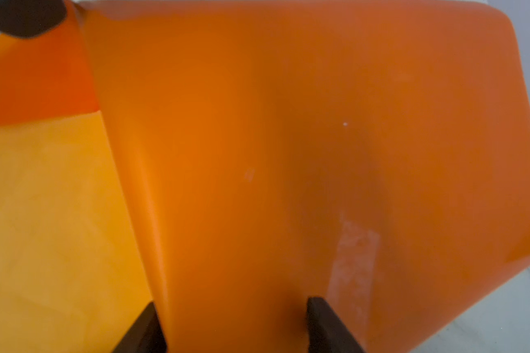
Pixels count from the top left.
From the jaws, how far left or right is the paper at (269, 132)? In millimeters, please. Right 14 mm.
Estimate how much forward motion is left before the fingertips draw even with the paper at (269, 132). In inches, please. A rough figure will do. 1 in.
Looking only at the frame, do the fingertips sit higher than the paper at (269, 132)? No.
